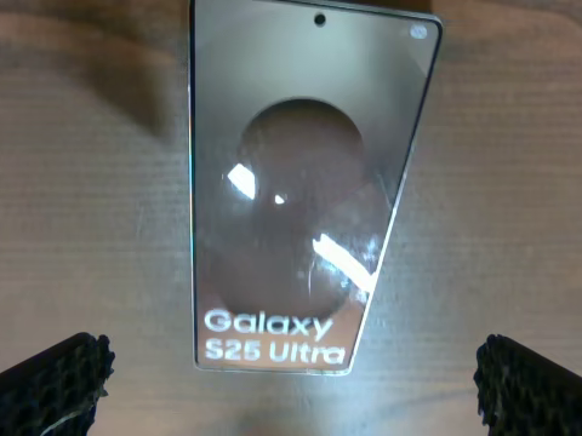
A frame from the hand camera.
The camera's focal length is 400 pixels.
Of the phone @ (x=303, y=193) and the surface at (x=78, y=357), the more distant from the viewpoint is the phone @ (x=303, y=193).
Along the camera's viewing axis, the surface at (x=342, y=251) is 6.2 inches out.
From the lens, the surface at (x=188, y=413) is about 8.7 inches away.
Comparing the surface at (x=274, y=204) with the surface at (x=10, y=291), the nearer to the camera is the surface at (x=274, y=204).
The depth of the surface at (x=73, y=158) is 5.6 inches.
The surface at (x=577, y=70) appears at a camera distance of 5.4 inches.
